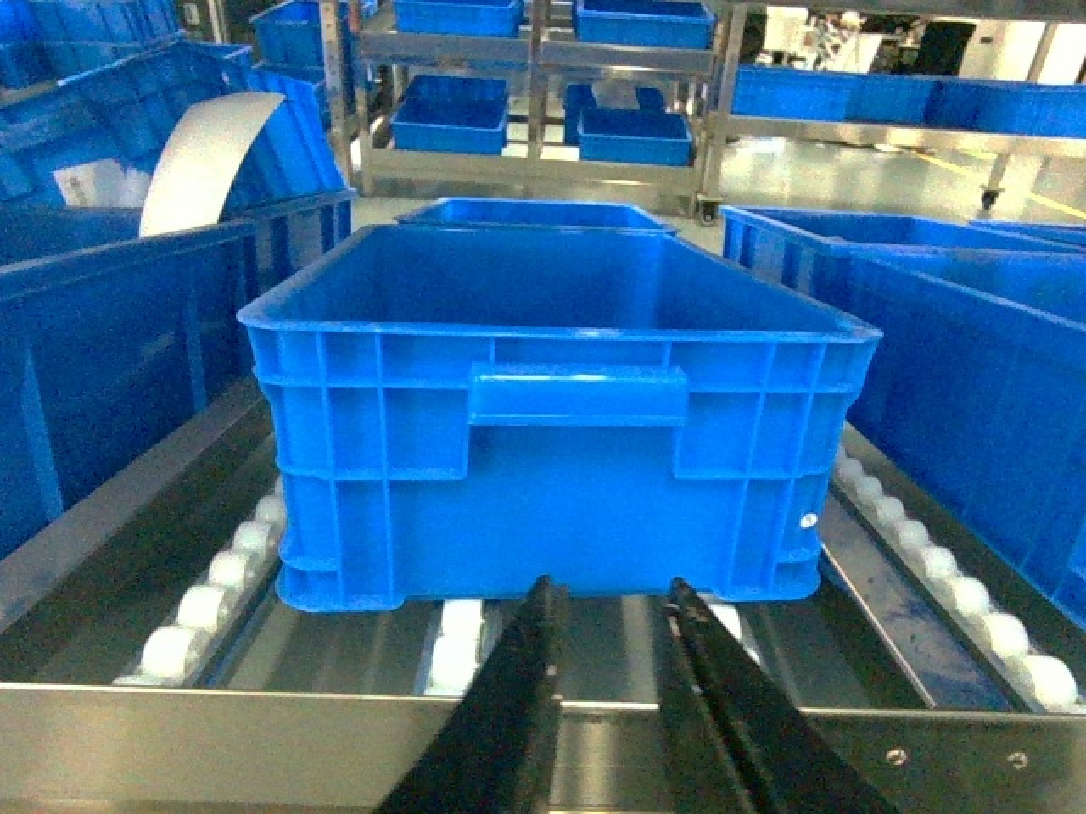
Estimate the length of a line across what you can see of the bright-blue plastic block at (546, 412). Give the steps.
Real size: about 28.9 cm
Edge pixels: (273, 420), (848, 405)
Size in the image = sqrt((848 - 273)^2 + (420 - 405)^2) = 575 px
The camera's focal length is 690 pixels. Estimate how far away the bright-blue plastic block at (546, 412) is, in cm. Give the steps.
Depth = focal length * real size / size in the image = 690 * 28.9 / 575 = 34.7 cm
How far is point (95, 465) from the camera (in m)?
0.46
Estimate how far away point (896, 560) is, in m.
0.49
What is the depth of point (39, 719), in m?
0.29
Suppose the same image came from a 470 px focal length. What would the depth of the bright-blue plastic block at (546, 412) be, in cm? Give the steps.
Depth = focal length * real size / size in the image = 470 * 28.9 / 575 = 23.6 cm
